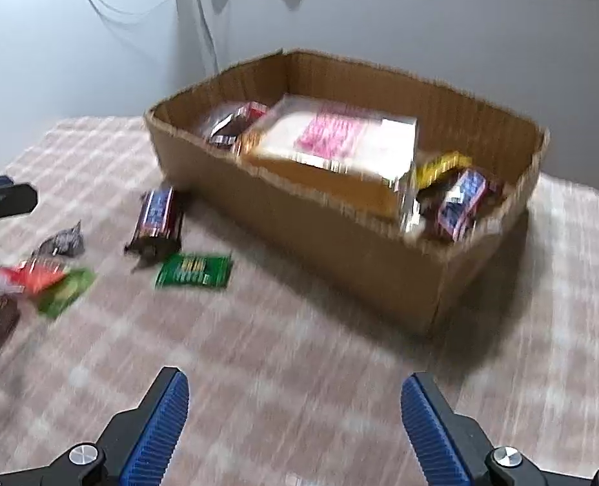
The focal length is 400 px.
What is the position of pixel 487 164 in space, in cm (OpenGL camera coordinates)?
(14.3, 6.2, -27.7)

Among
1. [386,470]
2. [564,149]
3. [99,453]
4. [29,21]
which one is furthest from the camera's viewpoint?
[564,149]

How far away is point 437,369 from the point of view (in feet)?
0.596

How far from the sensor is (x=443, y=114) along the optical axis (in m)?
0.286

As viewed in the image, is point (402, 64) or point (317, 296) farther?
point (402, 64)

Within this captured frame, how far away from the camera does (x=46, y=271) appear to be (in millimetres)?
228

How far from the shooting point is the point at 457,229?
0.224m

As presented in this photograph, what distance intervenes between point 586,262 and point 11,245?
451 mm

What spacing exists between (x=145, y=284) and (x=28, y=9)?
48.4 centimetres

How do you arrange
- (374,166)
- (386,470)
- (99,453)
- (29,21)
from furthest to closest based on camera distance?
1. (29,21)
2. (374,166)
3. (386,470)
4. (99,453)

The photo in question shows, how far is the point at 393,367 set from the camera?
0.185 metres

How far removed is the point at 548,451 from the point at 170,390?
168 mm

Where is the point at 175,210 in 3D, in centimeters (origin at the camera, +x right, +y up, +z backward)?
(-8.7, 2.4, -27.2)

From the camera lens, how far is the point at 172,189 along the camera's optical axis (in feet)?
0.918

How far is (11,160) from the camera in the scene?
0.419 meters

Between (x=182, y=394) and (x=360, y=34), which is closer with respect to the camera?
(x=182, y=394)

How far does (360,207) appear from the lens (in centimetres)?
24.3

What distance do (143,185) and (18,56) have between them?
343 millimetres

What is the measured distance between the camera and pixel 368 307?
0.209 m

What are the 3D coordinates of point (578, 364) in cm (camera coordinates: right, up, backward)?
(15.3, -6.2, -17.0)

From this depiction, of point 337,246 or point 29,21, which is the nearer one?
point 337,246

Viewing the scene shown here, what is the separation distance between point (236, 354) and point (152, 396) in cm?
10.4

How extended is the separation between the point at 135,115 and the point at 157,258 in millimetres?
531
